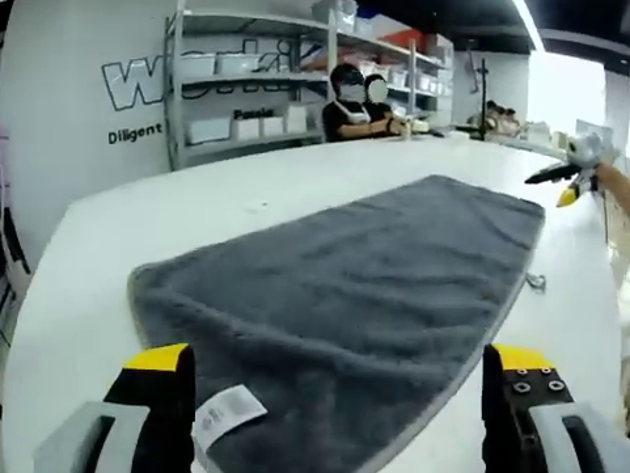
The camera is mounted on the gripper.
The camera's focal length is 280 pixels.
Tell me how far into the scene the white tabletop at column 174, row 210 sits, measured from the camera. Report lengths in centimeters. Around 52.6 cm.
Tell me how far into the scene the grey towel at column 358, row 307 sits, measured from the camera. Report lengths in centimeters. Around 24.9 cm.
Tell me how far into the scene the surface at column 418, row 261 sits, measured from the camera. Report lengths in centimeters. Around 31.3 cm.
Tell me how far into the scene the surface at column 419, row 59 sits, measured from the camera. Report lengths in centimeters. Around 323.2 cm.
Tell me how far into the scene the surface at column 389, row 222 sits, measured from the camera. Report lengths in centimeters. Around 41.7 cm.
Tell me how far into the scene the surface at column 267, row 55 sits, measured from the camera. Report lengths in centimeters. Around 247.5 cm.
